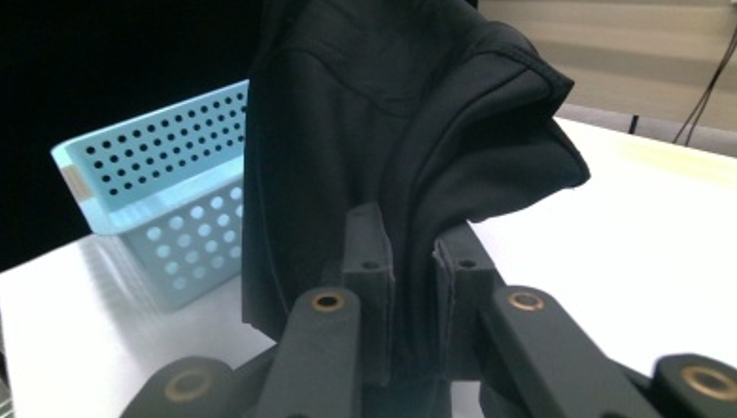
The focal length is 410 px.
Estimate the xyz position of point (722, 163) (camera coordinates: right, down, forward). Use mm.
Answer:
(346, -44, 403)

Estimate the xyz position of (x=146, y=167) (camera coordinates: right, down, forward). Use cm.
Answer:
(-23.7, -4.4, 43.5)

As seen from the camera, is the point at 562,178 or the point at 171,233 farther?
the point at 171,233

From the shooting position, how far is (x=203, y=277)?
0.994ft

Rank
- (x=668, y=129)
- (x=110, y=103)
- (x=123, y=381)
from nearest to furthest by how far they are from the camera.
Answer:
(x=123, y=381) < (x=110, y=103) < (x=668, y=129)

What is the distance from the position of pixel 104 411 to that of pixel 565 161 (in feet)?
0.938

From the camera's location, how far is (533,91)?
0.373 ft

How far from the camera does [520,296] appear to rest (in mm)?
74

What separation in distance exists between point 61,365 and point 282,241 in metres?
0.231

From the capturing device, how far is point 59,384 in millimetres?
264

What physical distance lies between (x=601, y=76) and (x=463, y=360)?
155.1 cm

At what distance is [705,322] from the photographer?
0.809ft

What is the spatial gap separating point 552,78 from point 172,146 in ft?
1.380

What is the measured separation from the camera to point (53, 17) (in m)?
0.816

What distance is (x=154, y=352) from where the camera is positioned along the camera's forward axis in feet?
0.904

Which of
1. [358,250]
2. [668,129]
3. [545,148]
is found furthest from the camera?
[668,129]

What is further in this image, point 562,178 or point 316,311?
point 562,178

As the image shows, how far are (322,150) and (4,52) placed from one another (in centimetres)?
99.1

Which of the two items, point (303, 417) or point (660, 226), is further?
point (660, 226)

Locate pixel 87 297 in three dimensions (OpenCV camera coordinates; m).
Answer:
(-0.227, 0.072, 0.327)

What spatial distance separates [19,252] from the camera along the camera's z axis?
0.997 metres

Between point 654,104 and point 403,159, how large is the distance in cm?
149.6

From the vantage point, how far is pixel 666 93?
1.251 m
